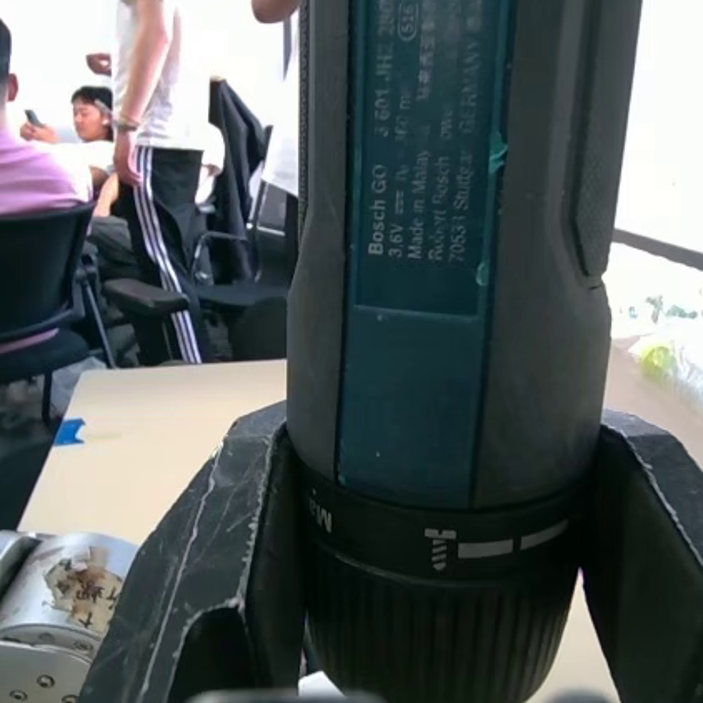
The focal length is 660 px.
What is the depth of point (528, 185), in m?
0.061
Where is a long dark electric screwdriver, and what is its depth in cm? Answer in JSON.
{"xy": [463, 140], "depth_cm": 6.0}
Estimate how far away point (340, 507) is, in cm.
7.2
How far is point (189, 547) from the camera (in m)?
0.062
